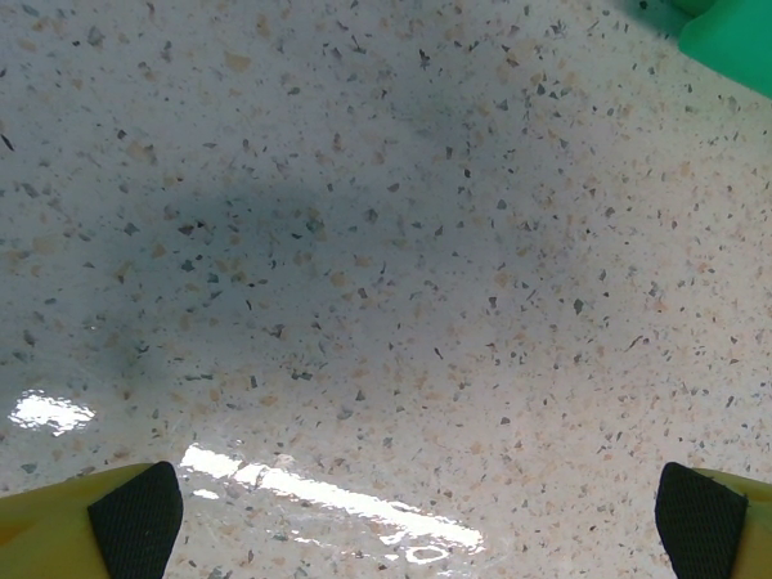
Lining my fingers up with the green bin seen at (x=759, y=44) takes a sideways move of 7.6 centimetres right.
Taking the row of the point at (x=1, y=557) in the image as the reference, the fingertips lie above it.
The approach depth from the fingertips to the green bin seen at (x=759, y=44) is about 6.0 centimetres.
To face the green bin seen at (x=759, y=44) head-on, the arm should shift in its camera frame up.
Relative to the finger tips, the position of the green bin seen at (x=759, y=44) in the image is higher.
